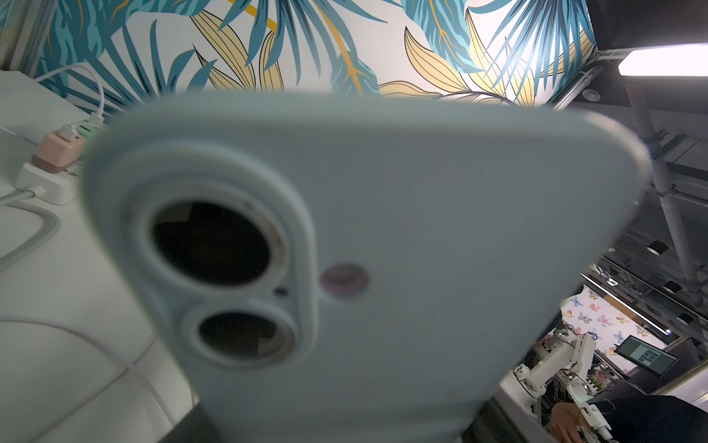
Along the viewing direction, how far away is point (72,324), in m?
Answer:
It's 0.263 m away.
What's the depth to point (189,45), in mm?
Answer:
About 523 mm from the camera.
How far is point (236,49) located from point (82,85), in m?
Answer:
~0.328 m
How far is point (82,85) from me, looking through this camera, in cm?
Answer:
Around 52.1 cm.
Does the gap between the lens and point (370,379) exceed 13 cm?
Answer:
No
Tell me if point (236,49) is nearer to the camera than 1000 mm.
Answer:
Yes
